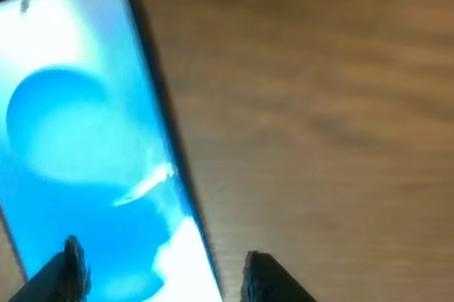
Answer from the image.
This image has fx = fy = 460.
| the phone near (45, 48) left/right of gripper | left |
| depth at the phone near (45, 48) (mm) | 166 |
